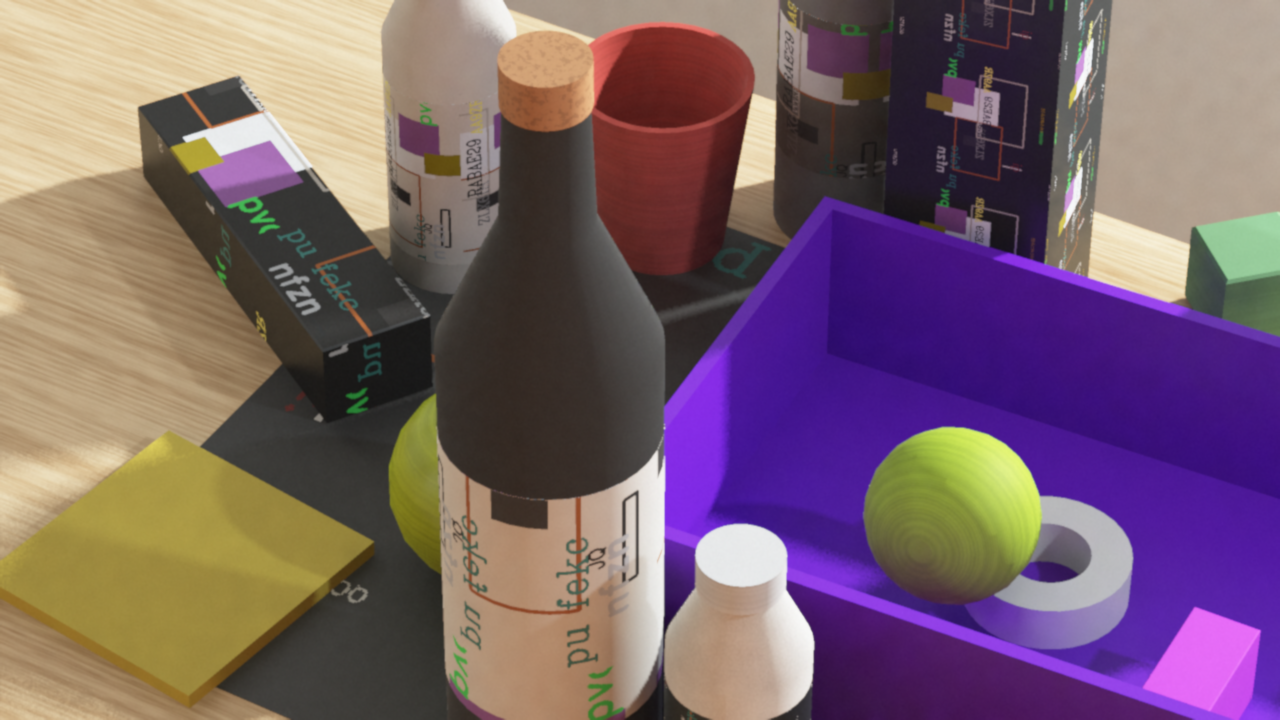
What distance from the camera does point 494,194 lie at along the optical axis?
1.738 metres

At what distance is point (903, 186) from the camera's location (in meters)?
1.680

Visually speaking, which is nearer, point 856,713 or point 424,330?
point 856,713

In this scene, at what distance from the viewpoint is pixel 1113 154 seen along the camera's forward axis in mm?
2226

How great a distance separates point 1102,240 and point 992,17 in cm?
20.0

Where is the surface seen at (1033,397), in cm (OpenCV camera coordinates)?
(15.1, 1.4, 169.4)

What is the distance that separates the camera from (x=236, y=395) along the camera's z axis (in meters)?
1.716

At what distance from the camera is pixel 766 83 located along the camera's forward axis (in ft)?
7.615

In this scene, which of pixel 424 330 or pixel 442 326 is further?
pixel 424 330

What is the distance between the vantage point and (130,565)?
163.2 cm

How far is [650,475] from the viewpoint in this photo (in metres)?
1.466

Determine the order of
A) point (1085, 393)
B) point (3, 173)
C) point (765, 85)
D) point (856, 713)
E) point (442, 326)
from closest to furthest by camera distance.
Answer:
point (442, 326) < point (856, 713) < point (1085, 393) < point (3, 173) < point (765, 85)

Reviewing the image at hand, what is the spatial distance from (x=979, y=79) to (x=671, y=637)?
0.278 metres

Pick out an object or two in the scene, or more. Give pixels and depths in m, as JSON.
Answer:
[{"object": "tile", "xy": [180, 567], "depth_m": 1.631}, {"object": "cup", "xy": [668, 141], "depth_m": 1.716}]

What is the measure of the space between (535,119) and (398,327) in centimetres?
32.7

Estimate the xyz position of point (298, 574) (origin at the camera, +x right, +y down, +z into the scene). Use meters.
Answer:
(-0.126, 0.079, 1.629)

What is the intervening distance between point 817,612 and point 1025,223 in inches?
8.42

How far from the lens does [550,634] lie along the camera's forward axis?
148.6 centimetres
